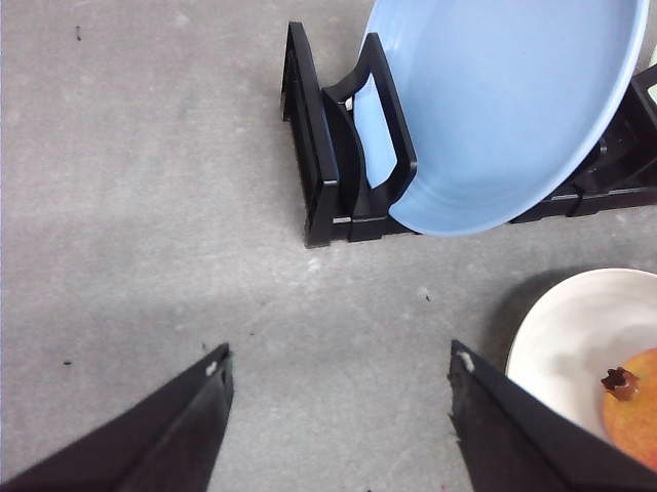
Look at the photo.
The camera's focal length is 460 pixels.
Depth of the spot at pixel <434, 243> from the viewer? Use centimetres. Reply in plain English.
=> The spot at pixel <434, 243> lies at roughly 34.0cm from the camera.
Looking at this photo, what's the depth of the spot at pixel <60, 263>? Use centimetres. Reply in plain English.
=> Seen from the camera, the spot at pixel <60, 263> lies at a depth of 28.5cm.
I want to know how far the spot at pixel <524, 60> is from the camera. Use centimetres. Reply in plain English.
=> The distance between the lens and the spot at pixel <524, 60> is 25.9cm.
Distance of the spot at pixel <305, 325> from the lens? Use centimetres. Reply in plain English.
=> The spot at pixel <305, 325> has a depth from the camera of 29.7cm.
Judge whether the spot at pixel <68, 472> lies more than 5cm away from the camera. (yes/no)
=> yes
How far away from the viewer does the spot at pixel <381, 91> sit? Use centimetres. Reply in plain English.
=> By my estimate, the spot at pixel <381, 91> is 30.0cm from the camera.
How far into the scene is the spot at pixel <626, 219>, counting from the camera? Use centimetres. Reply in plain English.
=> The distance from the camera to the spot at pixel <626, 219> comes out to 37.9cm.
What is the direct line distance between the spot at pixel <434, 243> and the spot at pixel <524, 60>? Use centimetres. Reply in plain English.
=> The spot at pixel <524, 60> lies at a distance from the spot at pixel <434, 243> of about 13.3cm.
